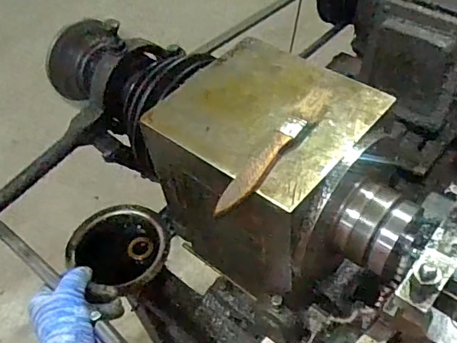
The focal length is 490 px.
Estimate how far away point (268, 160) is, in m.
0.391
